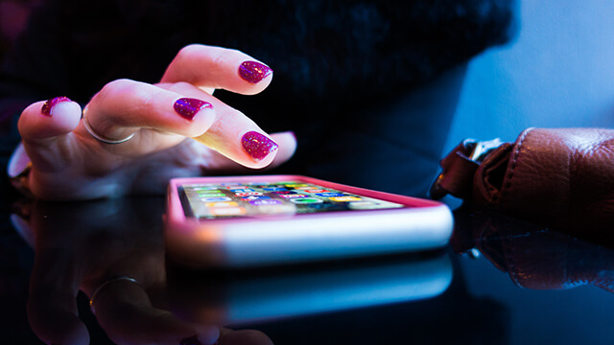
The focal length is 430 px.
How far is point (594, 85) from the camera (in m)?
0.230
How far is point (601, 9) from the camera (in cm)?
22.2
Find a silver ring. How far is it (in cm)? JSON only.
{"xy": [100, 136], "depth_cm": 17.2}
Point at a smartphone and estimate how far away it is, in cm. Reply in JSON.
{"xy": [295, 221], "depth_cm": 9.5}
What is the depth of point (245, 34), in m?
0.240
